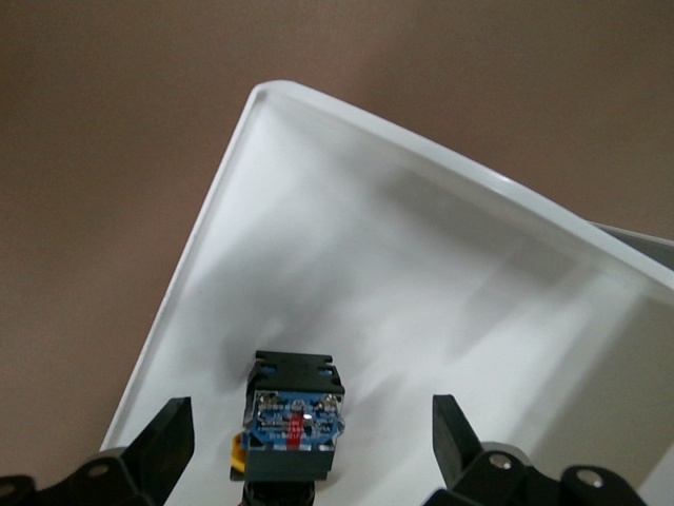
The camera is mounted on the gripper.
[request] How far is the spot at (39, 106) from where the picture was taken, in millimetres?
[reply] Around 253 millimetres
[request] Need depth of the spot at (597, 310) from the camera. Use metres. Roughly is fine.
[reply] Around 0.18 metres
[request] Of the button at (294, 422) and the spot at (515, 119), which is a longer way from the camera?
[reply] The spot at (515, 119)
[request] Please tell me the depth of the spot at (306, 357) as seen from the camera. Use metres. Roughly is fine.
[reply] Around 0.16 metres
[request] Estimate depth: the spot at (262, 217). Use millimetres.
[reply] Around 154 millimetres
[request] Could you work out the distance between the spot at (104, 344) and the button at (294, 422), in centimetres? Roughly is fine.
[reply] Around 23 centimetres
